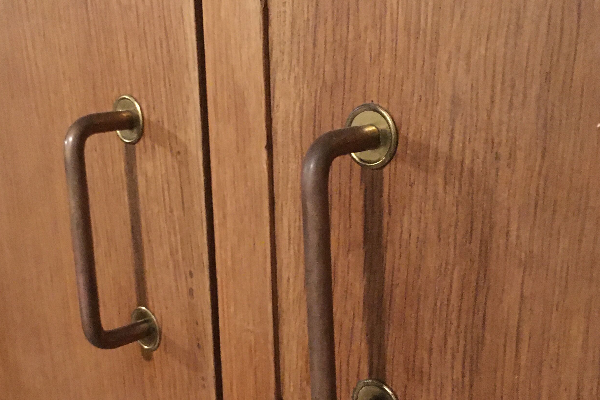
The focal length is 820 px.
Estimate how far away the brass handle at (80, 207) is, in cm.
36.5
